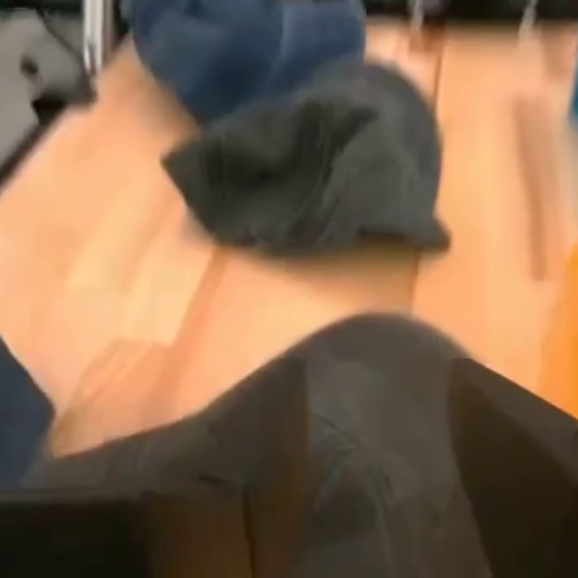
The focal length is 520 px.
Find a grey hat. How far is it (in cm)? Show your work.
Position in the image: (307, 176)
Edges: (163, 162), (439, 153)
Apparent size = sqrt((439 - 163)^2 + (162 - 153)^2) = 276 px
Actual size: about 18.6 cm
Depth = focal length * actual size / apparent size = 520 * 18.6 / 276 = 35.0 cm
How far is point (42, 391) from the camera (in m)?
0.283
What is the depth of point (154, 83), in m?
0.490
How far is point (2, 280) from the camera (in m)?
0.352
